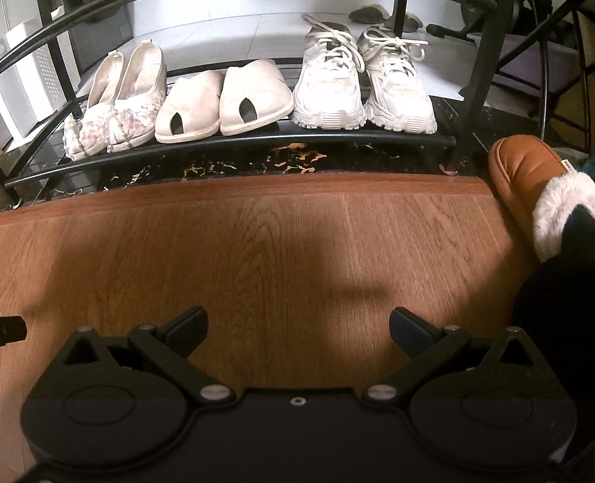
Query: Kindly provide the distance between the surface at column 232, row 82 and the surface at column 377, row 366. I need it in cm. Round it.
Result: 35 centimeters.
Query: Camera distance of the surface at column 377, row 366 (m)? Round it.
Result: 0.21 meters.
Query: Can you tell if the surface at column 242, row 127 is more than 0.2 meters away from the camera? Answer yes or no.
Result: Yes.
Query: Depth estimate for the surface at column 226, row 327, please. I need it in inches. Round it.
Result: 9 inches.
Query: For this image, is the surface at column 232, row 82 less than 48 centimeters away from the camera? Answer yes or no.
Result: Yes.
